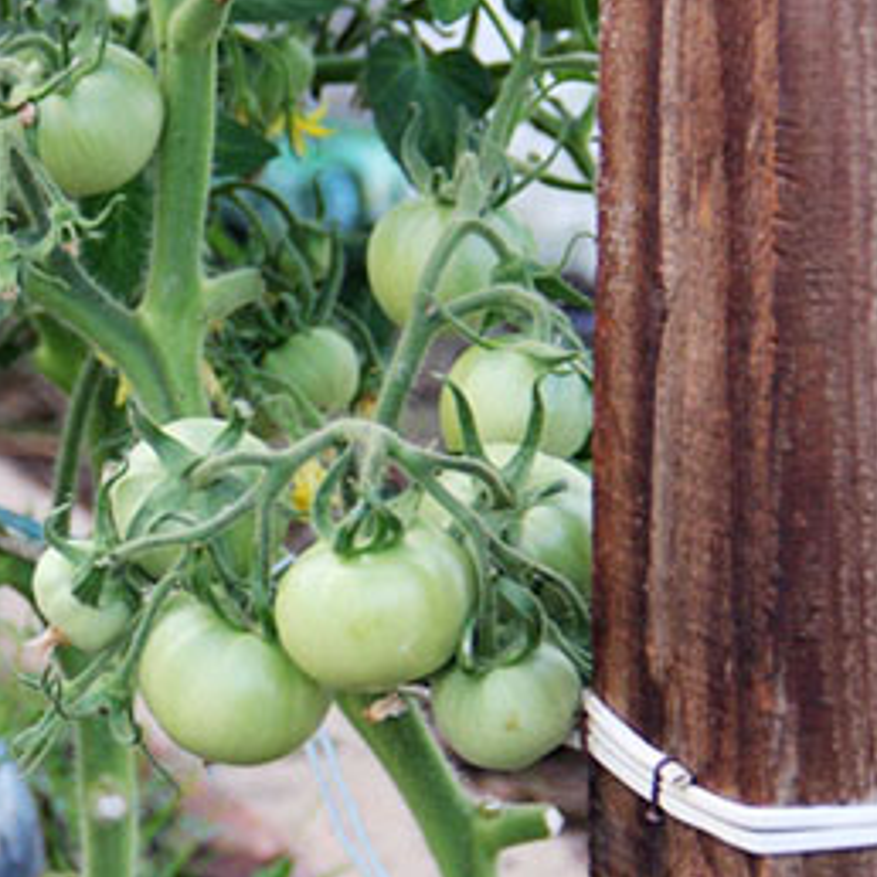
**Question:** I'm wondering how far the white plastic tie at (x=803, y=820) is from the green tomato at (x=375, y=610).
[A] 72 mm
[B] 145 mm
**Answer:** B

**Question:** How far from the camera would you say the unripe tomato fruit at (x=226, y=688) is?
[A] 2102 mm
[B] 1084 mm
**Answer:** B

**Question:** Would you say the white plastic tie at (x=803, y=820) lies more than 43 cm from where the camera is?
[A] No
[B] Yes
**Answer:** B

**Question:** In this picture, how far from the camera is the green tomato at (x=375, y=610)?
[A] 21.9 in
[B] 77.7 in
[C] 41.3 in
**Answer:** C

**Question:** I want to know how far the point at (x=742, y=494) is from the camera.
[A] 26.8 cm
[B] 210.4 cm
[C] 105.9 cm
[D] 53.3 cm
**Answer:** C

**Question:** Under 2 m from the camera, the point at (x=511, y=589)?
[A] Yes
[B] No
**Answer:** A

